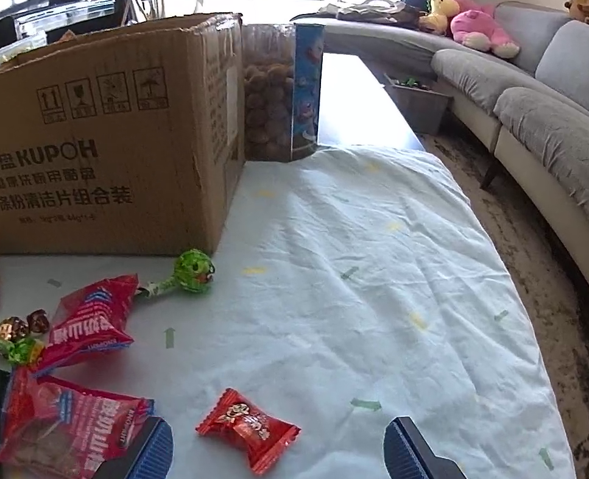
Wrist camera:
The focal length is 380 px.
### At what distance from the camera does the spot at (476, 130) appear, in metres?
approximately 1.280 metres

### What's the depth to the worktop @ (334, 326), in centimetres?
approximately 20.6 centimetres

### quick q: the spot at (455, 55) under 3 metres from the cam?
yes

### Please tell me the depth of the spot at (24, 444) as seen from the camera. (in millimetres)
approximately 122 millimetres

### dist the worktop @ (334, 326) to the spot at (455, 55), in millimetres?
approximately 1631 millimetres

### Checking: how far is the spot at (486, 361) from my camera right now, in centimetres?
approximately 18.9 centimetres

